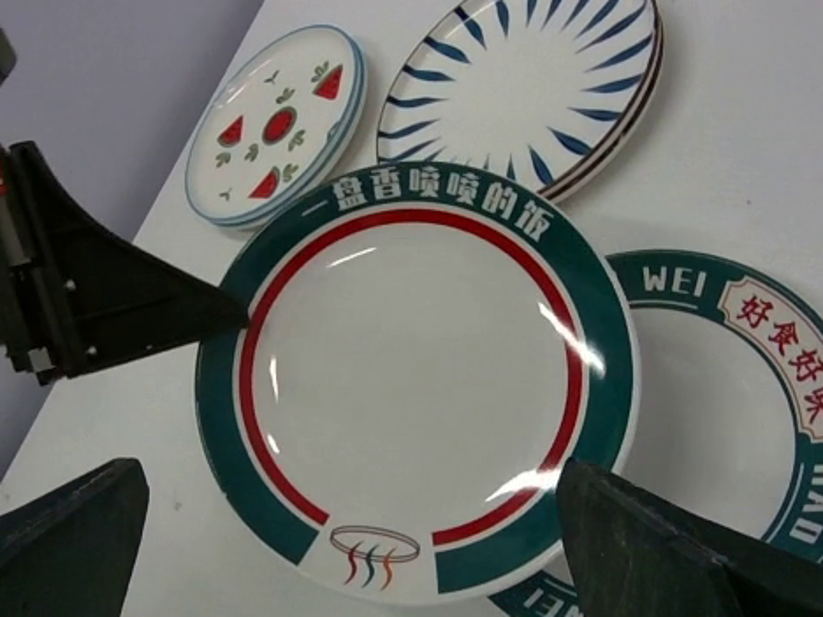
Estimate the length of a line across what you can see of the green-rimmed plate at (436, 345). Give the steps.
Physical size ≈ 19.8 cm
Edges: (285, 559), (544, 200)
Apparent size = √((544 - 285)² + (559 - 200)²) = 443 px
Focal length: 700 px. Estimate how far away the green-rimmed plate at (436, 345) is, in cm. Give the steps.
Depth = focal length · physical size / apparent size = 700 · 19.8 / 443 = 31.3 cm
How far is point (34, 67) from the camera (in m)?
0.667
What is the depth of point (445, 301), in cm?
32.7
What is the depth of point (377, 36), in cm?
60.7
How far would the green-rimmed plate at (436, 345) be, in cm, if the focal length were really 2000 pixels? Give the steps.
Depth = focal length · physical size / apparent size = 2000 · 19.8 / 443 = 89.4 cm
